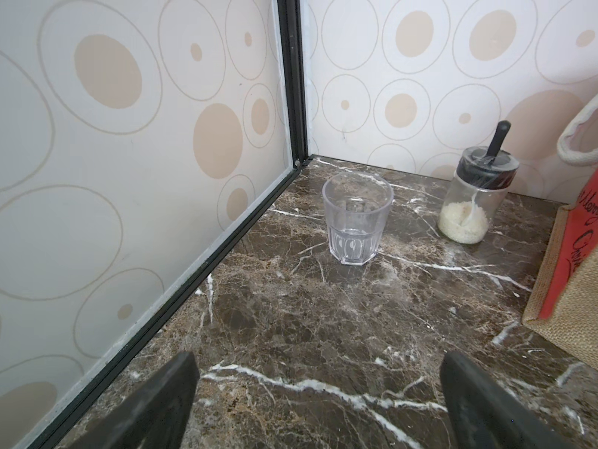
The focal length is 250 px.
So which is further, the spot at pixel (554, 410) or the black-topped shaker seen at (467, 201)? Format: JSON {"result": "black-topped shaker seen at (467, 201)"}
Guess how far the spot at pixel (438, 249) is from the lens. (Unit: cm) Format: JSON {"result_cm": 33.4}
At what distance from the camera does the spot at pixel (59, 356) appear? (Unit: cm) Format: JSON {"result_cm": 27.4}
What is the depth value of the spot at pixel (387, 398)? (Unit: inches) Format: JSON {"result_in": 8.5}
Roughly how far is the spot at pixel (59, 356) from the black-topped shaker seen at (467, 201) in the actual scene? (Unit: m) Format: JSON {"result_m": 0.481}
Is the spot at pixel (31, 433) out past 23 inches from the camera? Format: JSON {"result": false}
